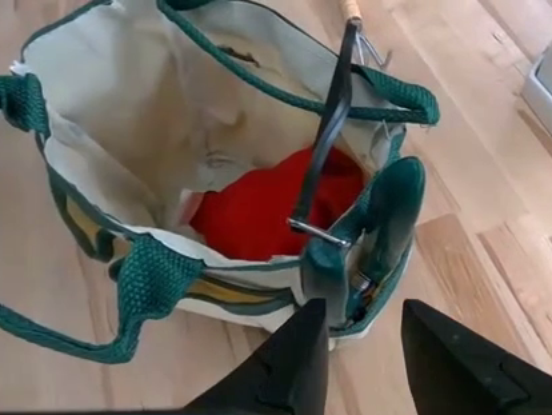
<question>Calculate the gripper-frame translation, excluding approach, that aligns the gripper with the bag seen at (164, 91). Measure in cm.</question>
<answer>11.3 cm left, 4.9 cm up</answer>
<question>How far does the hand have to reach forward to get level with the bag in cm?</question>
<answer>18.2 cm</answer>
